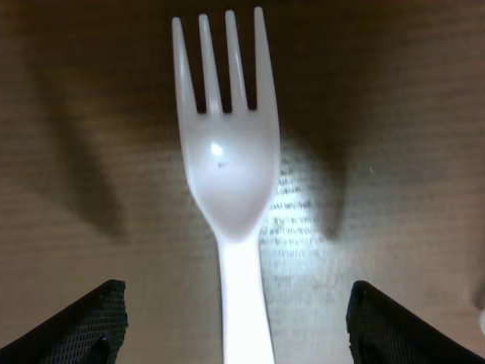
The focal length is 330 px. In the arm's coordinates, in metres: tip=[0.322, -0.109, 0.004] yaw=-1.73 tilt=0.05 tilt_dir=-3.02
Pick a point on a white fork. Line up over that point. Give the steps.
White fork: at (227, 141)
Going straight down, the gripper lands at: (227, 268)
Error right in the picture ~ -0.001 m
Error up in the picture ~ 0.045 m
Picture right, in the arm's axes = (cos(yaw), sin(yaw)) = (cos(-1.73), sin(-1.73)) = (-0.159, -0.987)
Picture up, in the arm's axes = (-sin(yaw), cos(yaw)) = (0.987, -0.159)
Move = error right * picture right + error up * picture up = -0.001 * (-0.159, -0.987) + 0.045 * (0.987, -0.159) = (0.045, -0.006) m
Target = tip + move = (0.322, -0.109) + (0.045, -0.006) = (0.367, -0.115) m
Distance to move = sqrt(0.045**2 + (-0.006)**2) = 0.045 m
Lined up to begin with (within 0.02 m)? 0.045 >= 0.02, so no
